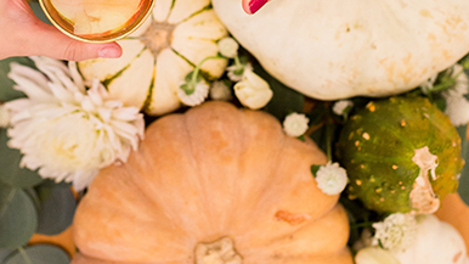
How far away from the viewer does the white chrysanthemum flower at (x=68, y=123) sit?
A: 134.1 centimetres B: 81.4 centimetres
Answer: B: 81.4 centimetres
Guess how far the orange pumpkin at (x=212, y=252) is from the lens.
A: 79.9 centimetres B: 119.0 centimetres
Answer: A: 79.9 centimetres
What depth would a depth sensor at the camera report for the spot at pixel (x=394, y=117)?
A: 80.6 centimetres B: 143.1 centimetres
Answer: A: 80.6 centimetres
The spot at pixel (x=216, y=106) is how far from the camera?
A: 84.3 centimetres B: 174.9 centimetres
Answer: A: 84.3 centimetres
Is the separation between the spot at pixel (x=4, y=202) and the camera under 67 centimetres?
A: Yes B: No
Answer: B: No
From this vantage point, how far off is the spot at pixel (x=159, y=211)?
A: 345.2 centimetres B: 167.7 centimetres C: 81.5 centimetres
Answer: C: 81.5 centimetres
